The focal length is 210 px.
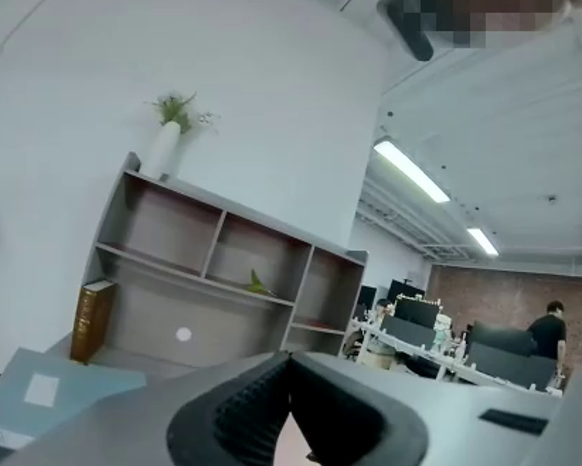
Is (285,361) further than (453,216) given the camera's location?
No

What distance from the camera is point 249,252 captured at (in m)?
0.75

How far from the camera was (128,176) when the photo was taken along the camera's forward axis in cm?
50.6

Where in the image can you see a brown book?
(89, 320)

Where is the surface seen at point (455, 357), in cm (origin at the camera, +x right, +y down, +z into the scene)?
(172.1, 126.4, 168.8)

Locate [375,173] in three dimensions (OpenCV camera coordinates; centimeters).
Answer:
(122.8, -87.1, 294.4)

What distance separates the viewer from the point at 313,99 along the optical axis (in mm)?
907

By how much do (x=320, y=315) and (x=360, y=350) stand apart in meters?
2.53

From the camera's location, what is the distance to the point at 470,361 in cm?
150.2

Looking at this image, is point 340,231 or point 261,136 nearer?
point 261,136

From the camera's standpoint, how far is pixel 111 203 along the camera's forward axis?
464 mm

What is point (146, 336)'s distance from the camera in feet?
1.90

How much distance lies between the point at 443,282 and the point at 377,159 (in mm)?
4069

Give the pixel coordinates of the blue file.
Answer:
(54, 394)

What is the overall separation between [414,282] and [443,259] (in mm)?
954

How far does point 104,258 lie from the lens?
0.50 m

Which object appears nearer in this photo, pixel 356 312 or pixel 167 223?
pixel 167 223

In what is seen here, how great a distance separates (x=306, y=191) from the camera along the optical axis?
0.87 metres

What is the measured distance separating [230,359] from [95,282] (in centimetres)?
52.0
